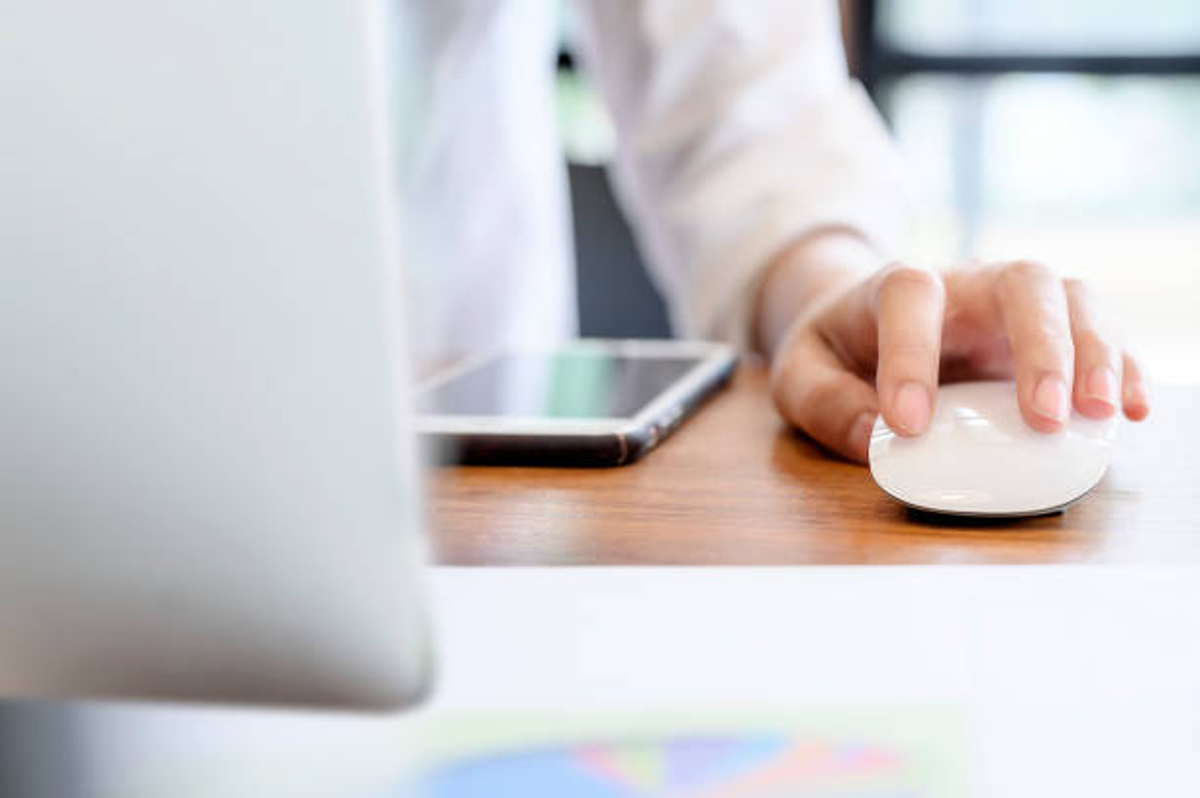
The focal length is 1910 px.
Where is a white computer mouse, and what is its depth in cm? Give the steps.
Pixel: (989, 457)
Edges: (871, 457), (1110, 453)
Span in the image = √((1110 - 871)² + (457 - 453)²) = 239 px
True span ≈ 5.8 cm
Depth = focal length × true span / span in the image = 1910 × 5.8 / 239 = 46.4 cm
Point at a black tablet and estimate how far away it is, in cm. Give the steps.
Pixel: (569, 402)
Edges: (420, 422), (730, 371)
Span in the image = √((730 - 420)² + (422 - 371)²) = 314 px
True span ≈ 9.7 cm
Depth = focal length × true span / span in the image = 1910 × 9.7 / 314 = 59.0 cm
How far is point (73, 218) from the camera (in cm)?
32.7
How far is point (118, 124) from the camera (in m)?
0.323
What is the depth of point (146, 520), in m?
0.334
